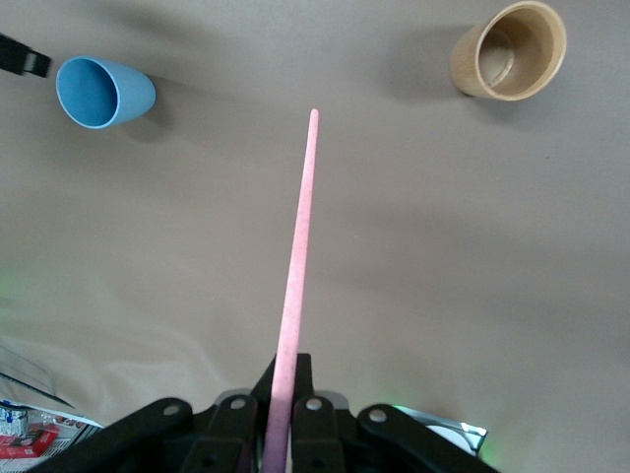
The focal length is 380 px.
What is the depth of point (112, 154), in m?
0.573
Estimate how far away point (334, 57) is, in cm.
48.8
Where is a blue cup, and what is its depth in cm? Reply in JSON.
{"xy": [101, 94], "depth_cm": 50.2}
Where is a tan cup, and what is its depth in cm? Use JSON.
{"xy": [508, 56], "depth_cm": 45.4}
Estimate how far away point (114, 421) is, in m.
0.787
